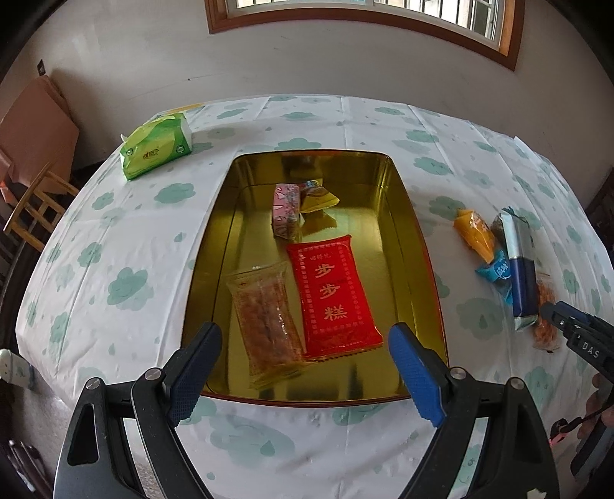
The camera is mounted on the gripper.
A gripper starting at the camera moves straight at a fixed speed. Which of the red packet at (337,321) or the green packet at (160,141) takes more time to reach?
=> the green packet
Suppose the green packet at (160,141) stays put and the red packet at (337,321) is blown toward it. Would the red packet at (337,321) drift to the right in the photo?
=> no
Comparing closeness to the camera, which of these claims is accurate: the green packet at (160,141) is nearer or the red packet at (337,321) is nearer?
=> the red packet is nearer
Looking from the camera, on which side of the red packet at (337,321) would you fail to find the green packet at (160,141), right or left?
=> right
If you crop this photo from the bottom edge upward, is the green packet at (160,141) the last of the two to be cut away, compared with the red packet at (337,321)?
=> yes
